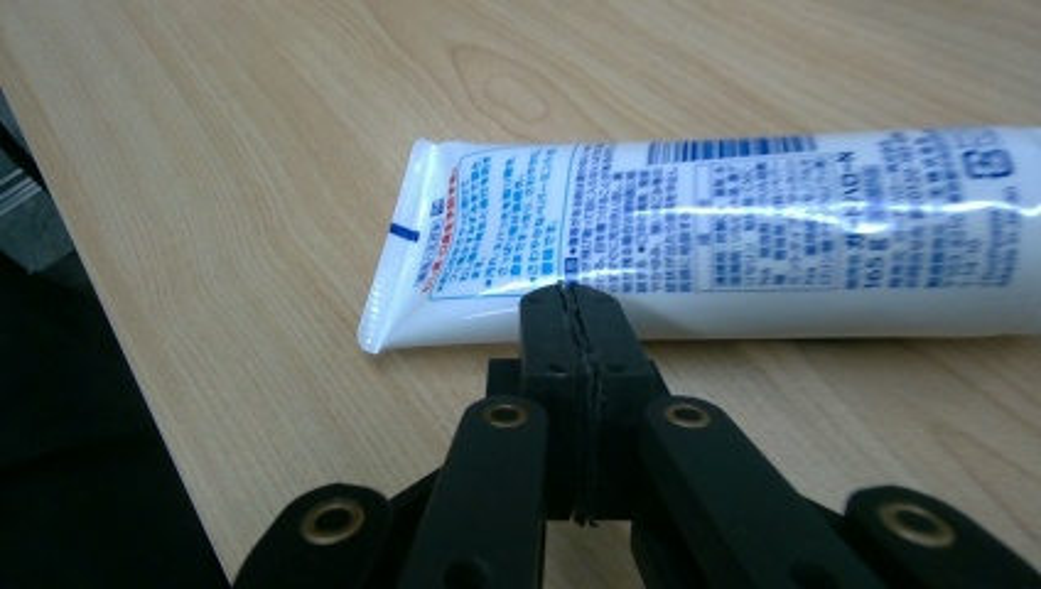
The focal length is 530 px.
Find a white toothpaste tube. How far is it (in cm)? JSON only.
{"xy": [855, 234], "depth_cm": 9.8}
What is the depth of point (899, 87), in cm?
14.2
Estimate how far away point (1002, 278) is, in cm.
9.3
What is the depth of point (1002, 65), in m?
0.140
